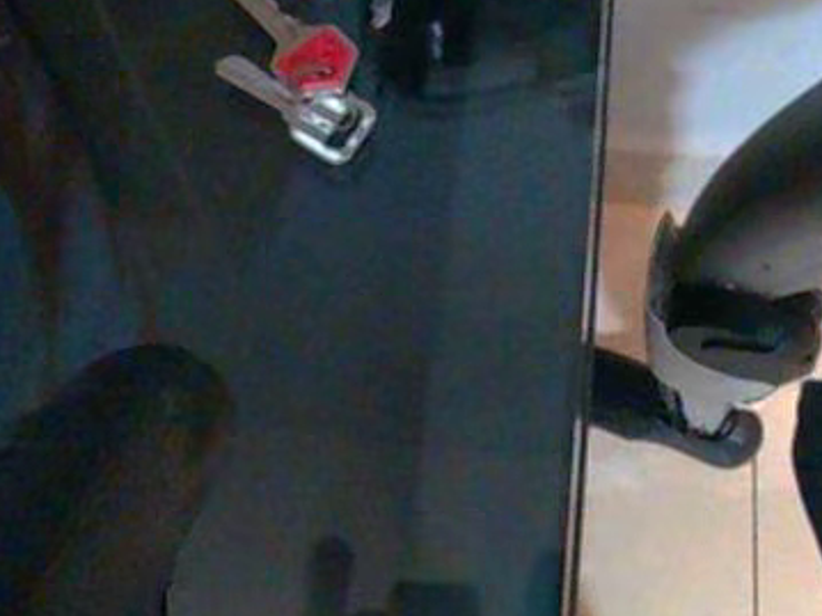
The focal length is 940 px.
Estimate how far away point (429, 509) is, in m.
0.219
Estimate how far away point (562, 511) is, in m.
0.221
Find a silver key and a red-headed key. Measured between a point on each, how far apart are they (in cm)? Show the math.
Silver key: at (328, 122), depth: about 24.0 cm
Red-headed key: at (312, 62), depth: about 24.3 cm
Offset across the image: about 1.7 cm
Depth offset = 24.3 - 24.0 = 0.3 cm
Distance = sqrt(offset across the image^2 + depth offset^2) = sqrt(1.7^2 + 0.3^2) = 1.7 cm
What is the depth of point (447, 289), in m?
0.231
